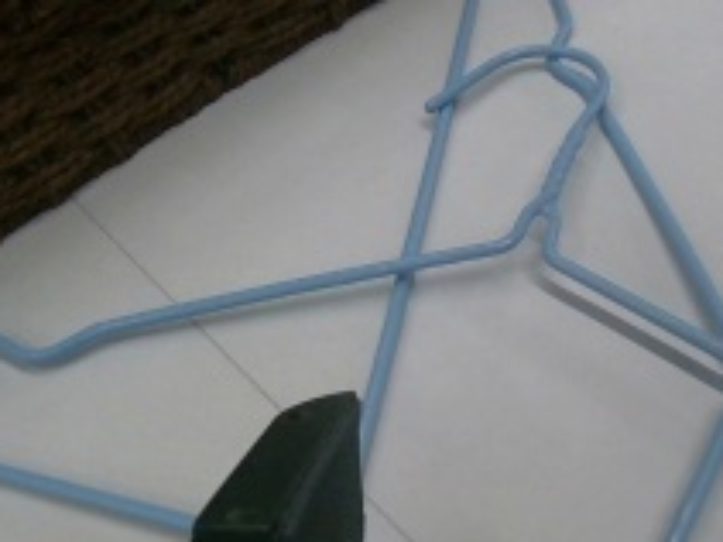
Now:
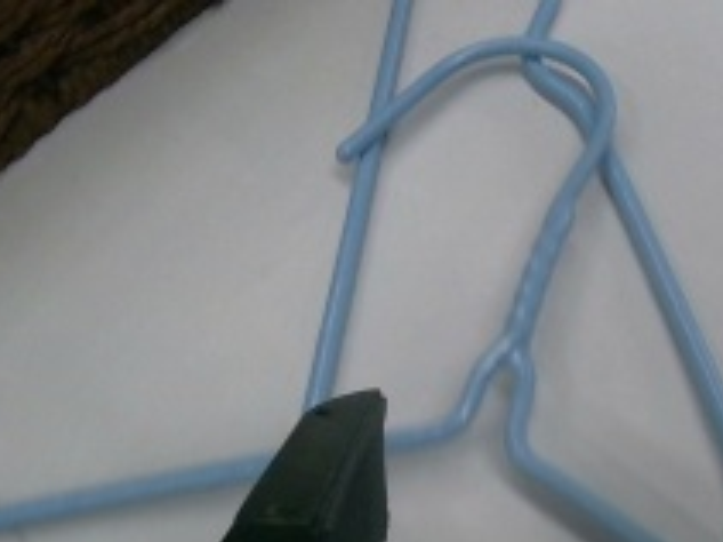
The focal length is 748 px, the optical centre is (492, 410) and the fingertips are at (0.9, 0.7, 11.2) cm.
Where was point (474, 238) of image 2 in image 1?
[517, 155]
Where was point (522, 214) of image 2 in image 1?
[549, 142]
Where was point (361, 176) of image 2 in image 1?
[440, 124]
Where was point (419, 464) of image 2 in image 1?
[478, 277]
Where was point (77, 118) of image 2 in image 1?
[234, 93]
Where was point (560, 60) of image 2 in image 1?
[573, 58]
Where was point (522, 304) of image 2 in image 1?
[552, 179]
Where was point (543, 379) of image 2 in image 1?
[565, 226]
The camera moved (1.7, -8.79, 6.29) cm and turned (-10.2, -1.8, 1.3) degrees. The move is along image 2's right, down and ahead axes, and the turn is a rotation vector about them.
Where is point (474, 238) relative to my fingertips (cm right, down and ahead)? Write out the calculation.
Match in image 1: (517, 155)
Lens distortion: small
Without the rotation = (517, 155) rotated by (10.2, 1.8, -1.3) degrees = (536, -6)
Parallax in y = -6 - 238 = -244 px
Pixels from centre = -6 - 410 = -416 px
Depth = (focal length * move down - pixels from centre * move ahead) / parallax = (748 * (-8.79) - (-416) * 6.29) / (-244) = (-6574.92 - (-2616.64)) / (-244) = -3958.28 / (-244) = 16.2 cm
Right of the camera = (x - centre x) * depth / focal length = (474 - 492) * 16.2 / 748 = -0.4 cm
Down from the camera = (y - centre y) * depth / focal length = (238 - 410) * 16.2 / 748 = -3.7 cm
Offset = (right, down, depth) - fingertips = (-0.4, -3.7, 16.2) - (0.9, 0.7, 11.2) = (-1.3, -4.4, 5.0) cm
Between the fingers? no
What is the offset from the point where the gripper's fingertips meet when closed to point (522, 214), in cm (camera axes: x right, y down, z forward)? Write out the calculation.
Match in image 1: (549, 142)
Lens distortion: small
Without the rotation = (549, 142) rotated by (10.2, 1.8, -1.3) degrees = (570, -23)
Parallax in y = -23 - 214 = -237 px
Pixels from centre = -23 - 410 = -433 px
Depth = (focal length * move down - pixels from centre * move ahead) / parallax = (748 * (-8.79) - (-433) * 6.29) / (-237) = (-6574.92 - (-2723.57)) / (-237) = -3851.35 / (-237) = 16.3 cm
Right of the camera = (x - centre x) * depth / focal length = (522 - 492) * 16.3 / 748 = 0.7 cm
Down from the camera = (y - centre y) * depth / focal length = (214 - 410) * 16.3 / 748 = -4.3 cm
Offset = (right, down, depth) - fingertips = (0.7, -4.3, 16.3) - (0.9, 0.7, 11.2) = (-0.2, -5.0, 5.1) cm
Between the fingers? no
